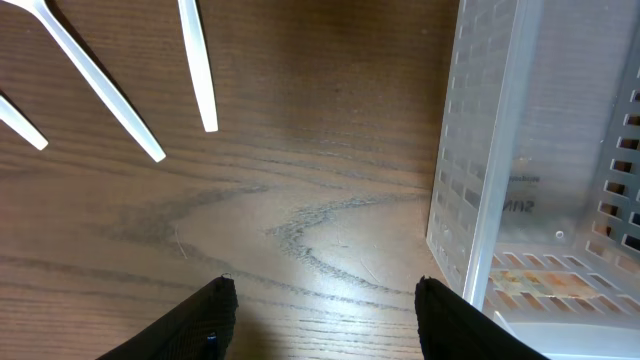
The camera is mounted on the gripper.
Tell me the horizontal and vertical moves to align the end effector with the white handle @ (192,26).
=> Left 7.4 centimeters, up 7.0 centimeters
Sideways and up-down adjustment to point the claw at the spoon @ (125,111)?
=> Left 11.9 centimeters, up 2.4 centimeters
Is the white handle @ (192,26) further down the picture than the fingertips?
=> No
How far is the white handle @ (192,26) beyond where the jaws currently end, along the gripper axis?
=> Roughly 13.3 centimeters
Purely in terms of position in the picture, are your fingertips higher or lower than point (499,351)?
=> Higher
